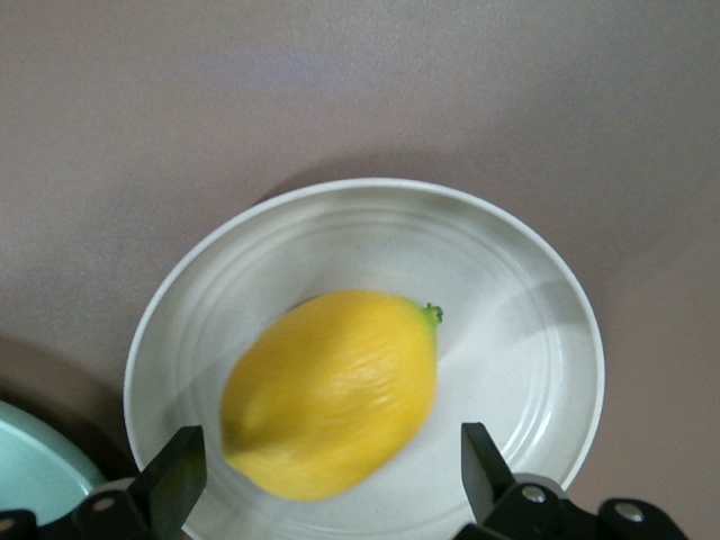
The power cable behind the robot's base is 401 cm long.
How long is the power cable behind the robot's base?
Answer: The power cable is 401 cm long.
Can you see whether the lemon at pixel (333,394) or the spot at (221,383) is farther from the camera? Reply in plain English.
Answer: Out of the lemon at pixel (333,394) and the spot at (221,383), the one further from the camera is the spot at (221,383).
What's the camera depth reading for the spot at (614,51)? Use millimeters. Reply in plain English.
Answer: The range from the camera to the spot at (614,51) is 168mm.
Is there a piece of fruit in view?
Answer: Yes, there is a piece of fruit in view.
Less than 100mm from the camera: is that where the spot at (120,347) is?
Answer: No
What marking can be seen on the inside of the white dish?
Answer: It has faint circular rings on its inner surface.
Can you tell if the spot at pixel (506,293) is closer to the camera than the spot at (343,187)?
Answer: No
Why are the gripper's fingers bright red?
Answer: They aren't red; they're black.
